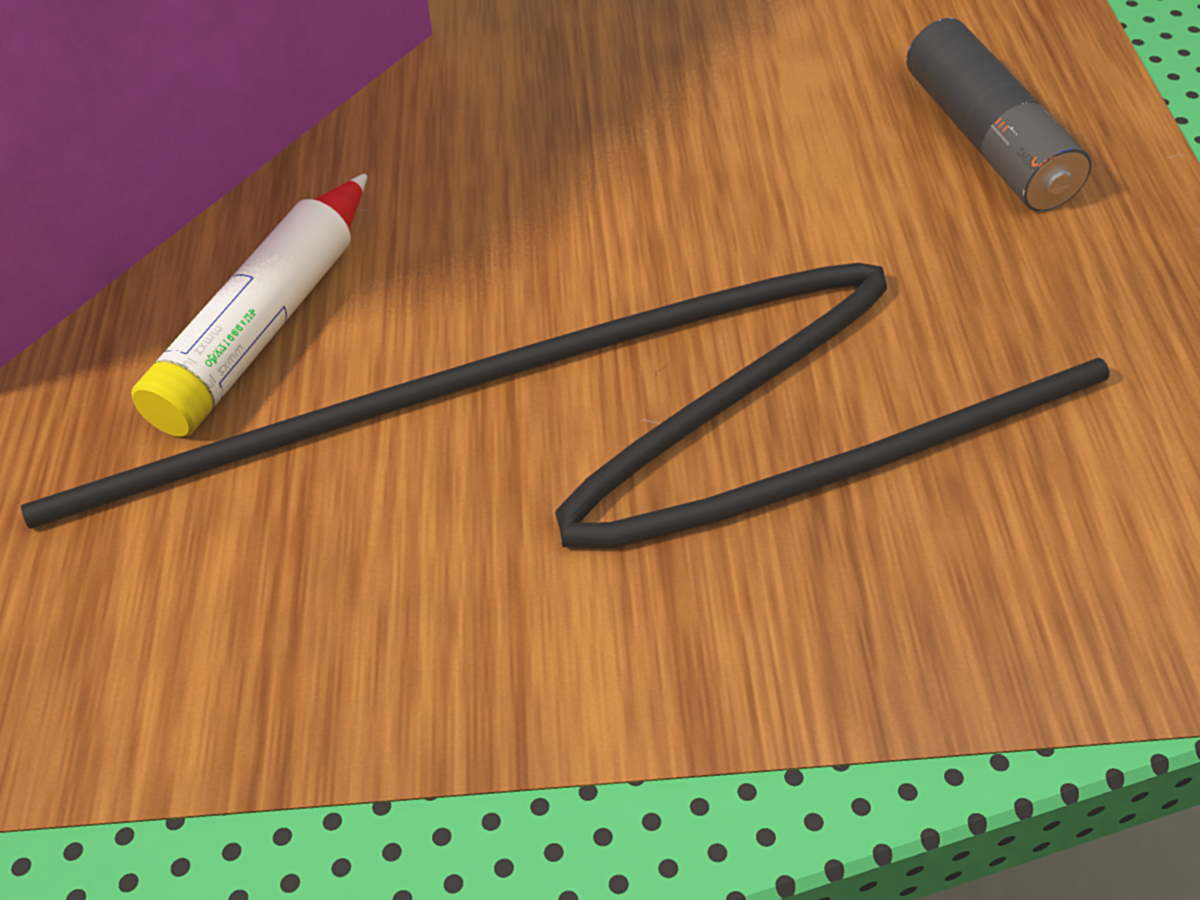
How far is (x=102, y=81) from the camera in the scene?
349mm

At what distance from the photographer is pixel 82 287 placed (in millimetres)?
372

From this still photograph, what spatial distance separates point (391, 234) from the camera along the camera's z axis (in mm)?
388

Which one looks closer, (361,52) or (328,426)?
(328,426)

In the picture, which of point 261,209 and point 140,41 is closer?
point 140,41

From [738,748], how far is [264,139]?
240 millimetres

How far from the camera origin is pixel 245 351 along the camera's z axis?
1.132 feet

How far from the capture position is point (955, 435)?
12.85 inches

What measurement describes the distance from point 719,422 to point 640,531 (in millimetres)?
43

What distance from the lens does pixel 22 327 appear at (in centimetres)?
36.0

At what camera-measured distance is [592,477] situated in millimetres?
319

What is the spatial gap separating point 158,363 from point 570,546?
0.373 feet

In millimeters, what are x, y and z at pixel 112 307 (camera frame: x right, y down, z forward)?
(-134, -39, 373)

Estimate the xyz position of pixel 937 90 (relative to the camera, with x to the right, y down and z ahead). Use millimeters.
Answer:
(101, -107, 404)

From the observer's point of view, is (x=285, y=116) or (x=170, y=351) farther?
(x=285, y=116)

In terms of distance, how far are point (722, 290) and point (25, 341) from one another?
187 mm

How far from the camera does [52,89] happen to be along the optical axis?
0.337 meters
